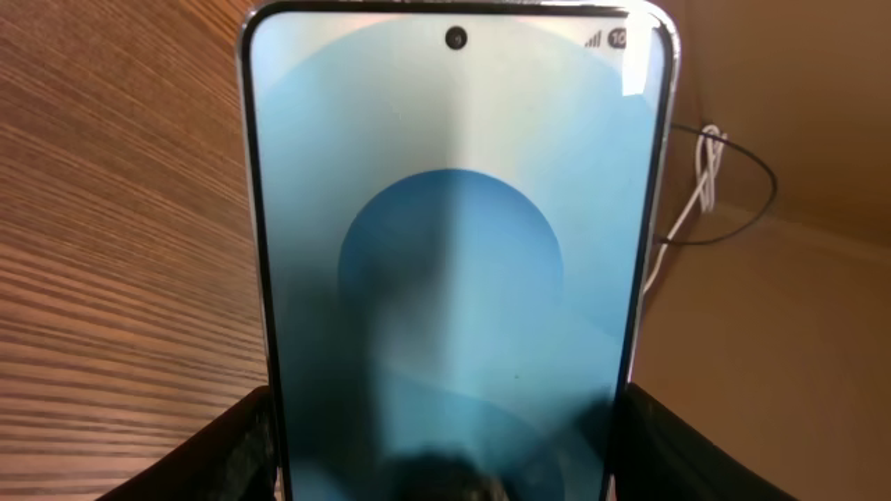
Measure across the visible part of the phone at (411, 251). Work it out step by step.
Physical size ≈ 6.8 cm
Edges: (258, 251), (646, 251)
Size in pixels = 646 - 258 = 388 px
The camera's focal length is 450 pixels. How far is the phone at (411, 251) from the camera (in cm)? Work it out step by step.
Distance = focal length × physical size / size in pixels = 450 × 6.8 / 388 = 7.9 cm
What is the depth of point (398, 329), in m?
0.082
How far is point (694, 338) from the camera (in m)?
0.779
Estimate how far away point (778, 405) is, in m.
0.687
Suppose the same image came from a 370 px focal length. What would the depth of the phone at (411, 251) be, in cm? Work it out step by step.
Distance = focal length × physical size / size in pixels = 370 × 6.8 / 388 = 6.5 cm
